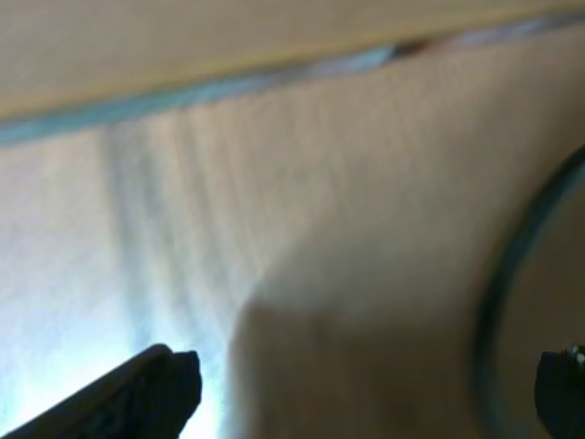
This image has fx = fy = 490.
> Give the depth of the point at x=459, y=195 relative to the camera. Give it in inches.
5.2
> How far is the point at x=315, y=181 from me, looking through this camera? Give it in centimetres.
13.5
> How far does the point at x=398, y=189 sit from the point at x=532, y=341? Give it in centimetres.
5.4
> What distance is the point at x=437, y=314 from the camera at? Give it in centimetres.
12.6
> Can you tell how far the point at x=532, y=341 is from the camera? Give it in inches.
4.8
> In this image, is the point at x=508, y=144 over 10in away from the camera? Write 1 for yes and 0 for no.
0
